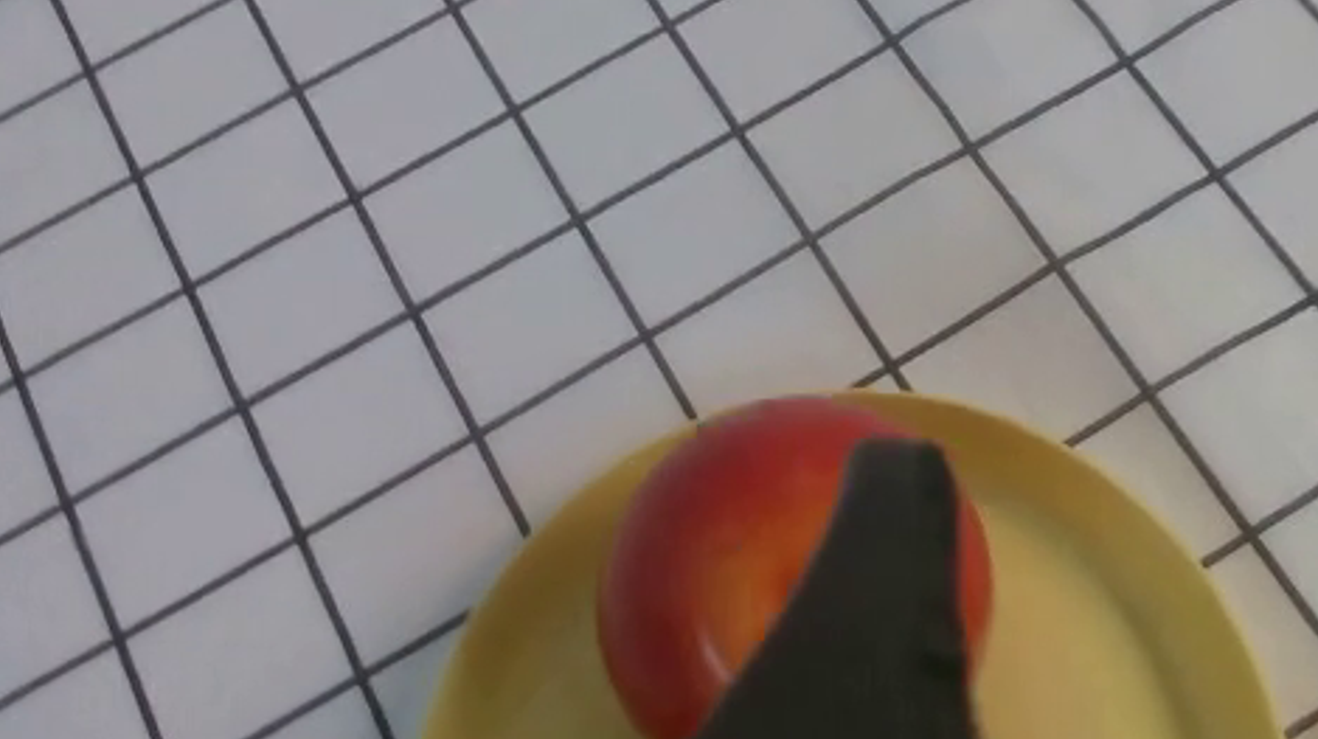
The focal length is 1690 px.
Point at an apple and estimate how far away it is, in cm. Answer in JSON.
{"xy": [732, 532], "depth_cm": 32.8}
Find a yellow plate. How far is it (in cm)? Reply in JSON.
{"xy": [1139, 701], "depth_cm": 38.0}
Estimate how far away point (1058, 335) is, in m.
0.42
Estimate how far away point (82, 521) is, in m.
0.44
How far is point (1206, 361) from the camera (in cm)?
41.5
